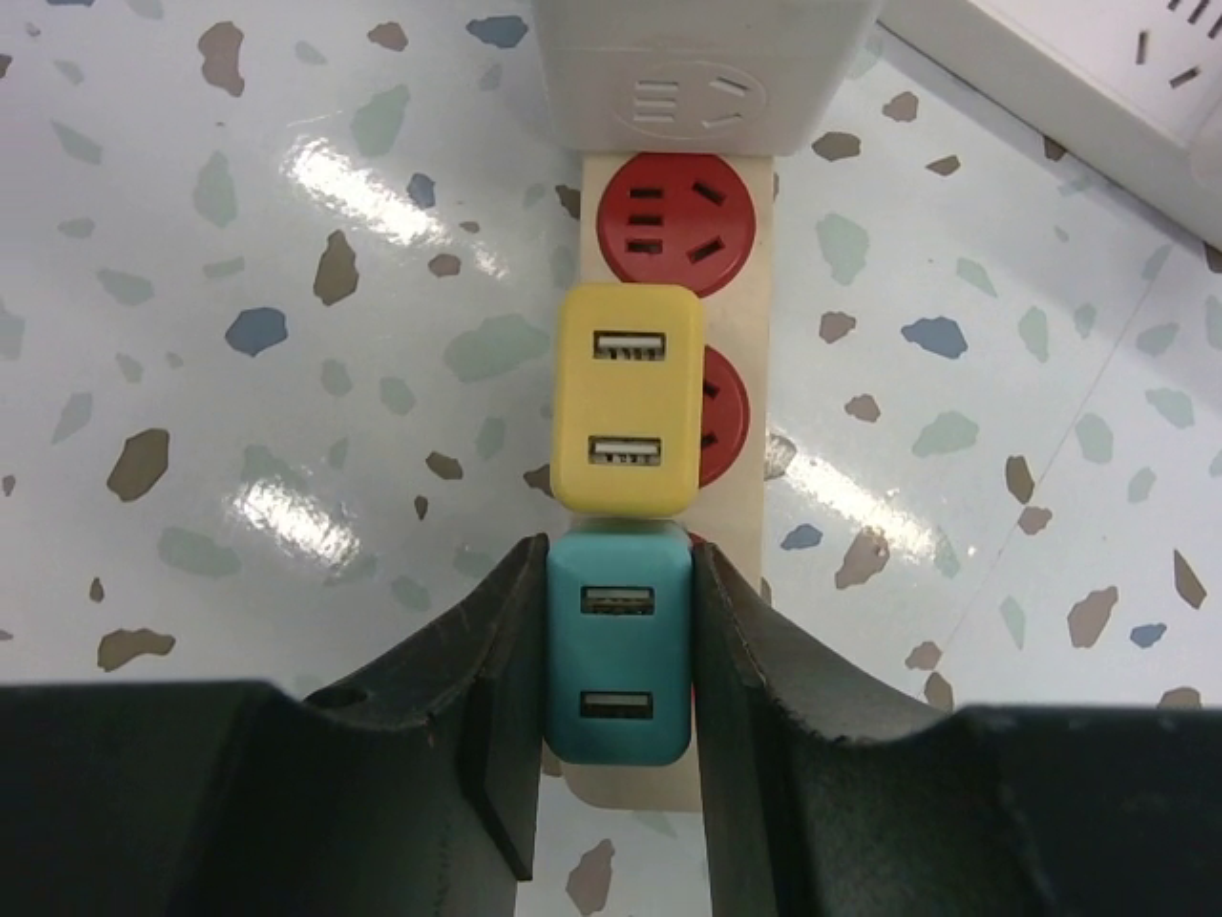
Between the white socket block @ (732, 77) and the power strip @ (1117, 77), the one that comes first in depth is the white socket block.
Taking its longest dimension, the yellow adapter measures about 3.8 centimeters.
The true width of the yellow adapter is 2.4 centimeters.
